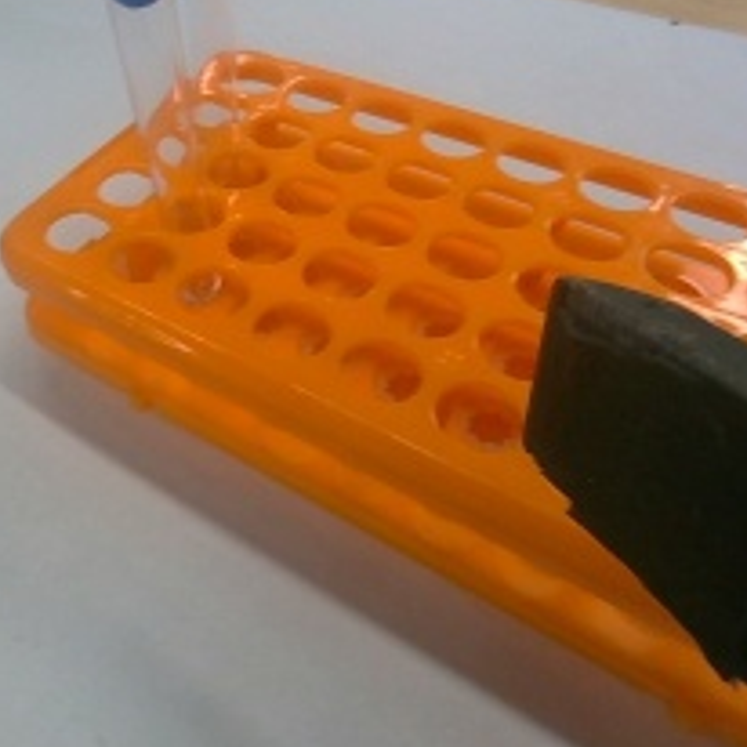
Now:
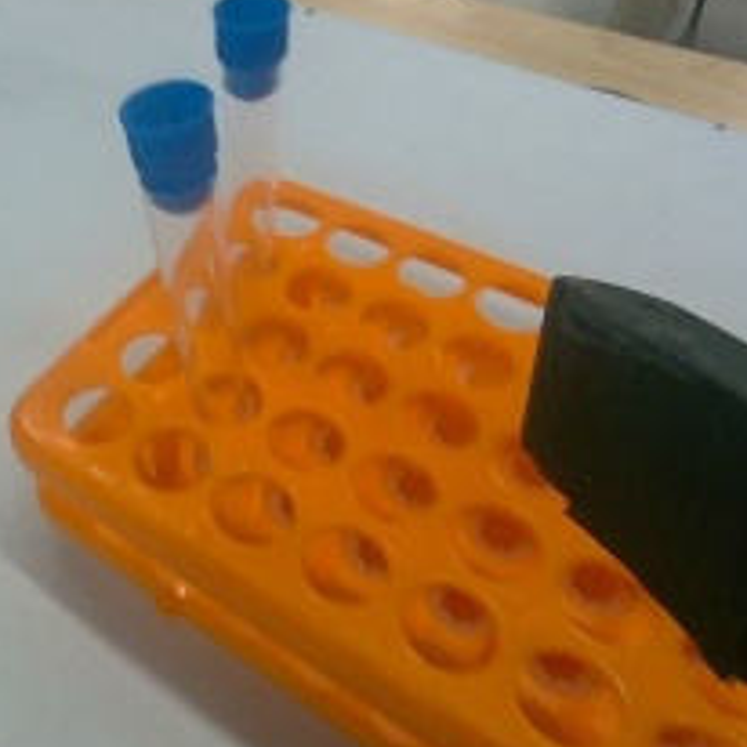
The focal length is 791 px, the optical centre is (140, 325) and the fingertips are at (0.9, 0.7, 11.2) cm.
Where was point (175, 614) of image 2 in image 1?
[149, 407]
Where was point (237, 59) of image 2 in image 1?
out of view
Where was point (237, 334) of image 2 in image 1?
[204, 167]
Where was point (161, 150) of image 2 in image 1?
out of view
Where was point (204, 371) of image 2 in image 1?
[173, 196]
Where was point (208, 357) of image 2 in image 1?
[176, 185]
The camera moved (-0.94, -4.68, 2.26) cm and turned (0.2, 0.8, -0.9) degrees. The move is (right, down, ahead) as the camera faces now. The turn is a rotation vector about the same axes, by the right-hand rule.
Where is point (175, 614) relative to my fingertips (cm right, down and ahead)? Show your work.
Match in image 1: (149, 407)
Lens distortion: small
With the camera's turn undone = (149, 407) rotated by (-0.2, -0.8, 0.9) degrees = (137, 410)
Disparity in y = 410 - 614 = -204 px
Pixels from centre = 410 - 325 = 85 px
Depth = (focal length * move down - pixels from centre * move ahead) / disparity = (791 * (-4.68) - 85 * 2.26) / (-204) = (-3701.88 - 192.1) / (-204) = -3893.98 / (-204) = 19.1 cm
Right of the camera = (x - centre x) * depth / focal length = (175 - 140) * 19.1 / 791 = 0.8 cm
Down from the camera = (y - centre y) * depth / focal length = (614 - 325) * 19.1 / 791 = 7.0 cm
Offset = (right, down, depth) - fingertips = (0.8, 7.0, 19.1) - (0.9, 0.7, 11.2) = (-0.1, 6.3, 7.9) cm
Between the fingers? no
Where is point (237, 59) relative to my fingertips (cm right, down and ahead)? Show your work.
Match in image 1: out of view, so can't triangulate
Estimated depth: about 16.7 cm
Right of the camera = (x - centre x) * depth / focal length = (237 - 140) * 16.7 / 791 = 2.0 cm
Down from the camera = (y - centre y) * depth / focal length = (59 - 325) * 16.7 / 791 = -5.6 cm
Offset = (right, down, depth) - fingertips = (2.0, -5.6, 16.7) - (0.9, 0.7, 11.2) = (1.1, -6.3, 5.5) cm
Between the fingers? no
